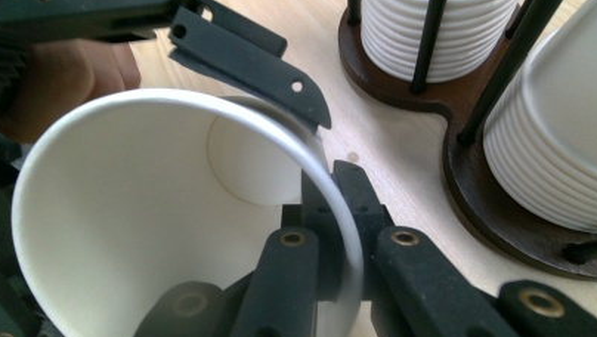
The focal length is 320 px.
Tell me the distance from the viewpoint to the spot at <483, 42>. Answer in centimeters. about 15.2 centimetres
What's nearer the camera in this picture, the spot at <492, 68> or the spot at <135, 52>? the spot at <492, 68>
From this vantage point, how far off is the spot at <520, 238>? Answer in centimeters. about 13.6 centimetres
